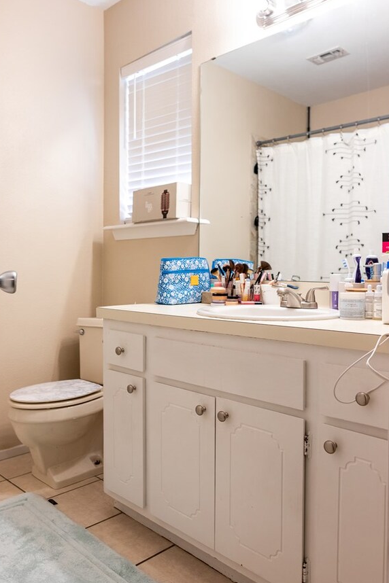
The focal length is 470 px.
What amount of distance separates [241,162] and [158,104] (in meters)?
0.74

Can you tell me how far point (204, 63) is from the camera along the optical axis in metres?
2.24

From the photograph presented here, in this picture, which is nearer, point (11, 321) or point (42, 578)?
point (42, 578)

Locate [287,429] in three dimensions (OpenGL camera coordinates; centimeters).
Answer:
(25, -37, -127)

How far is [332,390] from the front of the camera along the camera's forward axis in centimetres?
119

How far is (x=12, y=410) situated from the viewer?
2076 millimetres

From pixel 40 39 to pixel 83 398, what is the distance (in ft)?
6.31

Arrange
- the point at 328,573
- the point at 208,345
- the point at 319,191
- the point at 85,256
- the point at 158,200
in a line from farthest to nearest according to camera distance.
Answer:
1. the point at 85,256
2. the point at 158,200
3. the point at 319,191
4. the point at 208,345
5. the point at 328,573

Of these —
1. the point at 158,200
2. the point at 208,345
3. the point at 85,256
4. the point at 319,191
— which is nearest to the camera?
the point at 208,345

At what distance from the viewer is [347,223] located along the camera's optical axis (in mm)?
1760

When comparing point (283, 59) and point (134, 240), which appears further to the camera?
point (134, 240)

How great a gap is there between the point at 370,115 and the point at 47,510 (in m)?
1.97

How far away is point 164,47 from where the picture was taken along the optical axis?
97.0 inches

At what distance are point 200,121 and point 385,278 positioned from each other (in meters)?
1.33

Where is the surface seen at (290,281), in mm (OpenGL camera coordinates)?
(396, 41, -1961)

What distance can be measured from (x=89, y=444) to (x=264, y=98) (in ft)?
5.87

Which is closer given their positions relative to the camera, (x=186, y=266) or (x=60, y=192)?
(x=186, y=266)

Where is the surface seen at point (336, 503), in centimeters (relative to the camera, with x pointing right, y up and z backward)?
(35, -52, -118)

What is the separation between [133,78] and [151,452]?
2.07 metres

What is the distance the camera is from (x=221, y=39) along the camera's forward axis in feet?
7.13

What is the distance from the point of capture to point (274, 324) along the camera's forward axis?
1.30m

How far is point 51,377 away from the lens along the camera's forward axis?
2.66 m

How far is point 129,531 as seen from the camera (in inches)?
70.5
